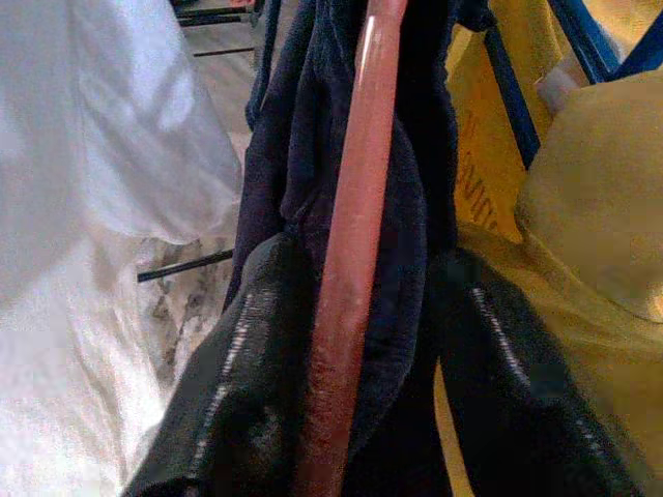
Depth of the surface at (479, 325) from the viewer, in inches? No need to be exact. I'd estimate 3 in.
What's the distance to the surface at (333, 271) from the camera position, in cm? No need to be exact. Around 8 cm.
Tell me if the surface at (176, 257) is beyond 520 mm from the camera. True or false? True.
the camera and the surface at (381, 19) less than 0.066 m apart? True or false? False.
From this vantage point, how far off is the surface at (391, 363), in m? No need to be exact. The camera is 0.08 m from the surface at (391, 363).
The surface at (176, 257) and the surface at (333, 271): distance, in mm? Straight line: 859 mm.
